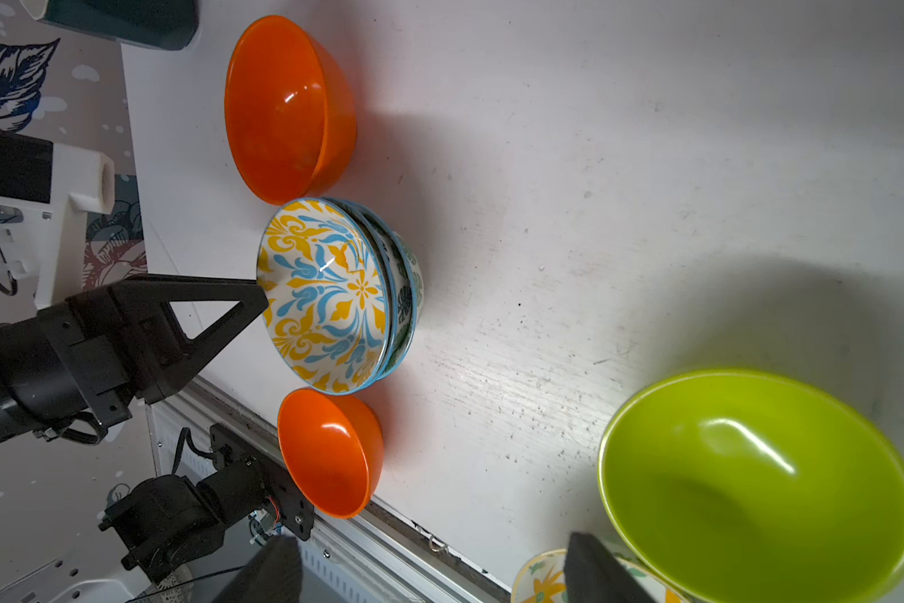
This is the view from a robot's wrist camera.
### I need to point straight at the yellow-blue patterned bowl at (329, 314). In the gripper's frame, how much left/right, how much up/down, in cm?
Left: 7.9 centimeters and down: 2.8 centimeters.

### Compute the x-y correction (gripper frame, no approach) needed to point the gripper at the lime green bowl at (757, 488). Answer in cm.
Right: 16.9 centimeters and down: 6.9 centimeters.

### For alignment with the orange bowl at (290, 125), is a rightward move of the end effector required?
No.

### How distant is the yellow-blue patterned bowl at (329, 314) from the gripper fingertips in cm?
Roughly 22.0 centimeters.

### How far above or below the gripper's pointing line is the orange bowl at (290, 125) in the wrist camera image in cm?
Up: 9.1 centimeters.

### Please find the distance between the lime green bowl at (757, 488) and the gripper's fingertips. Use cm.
Roughly 20.2 centimeters.

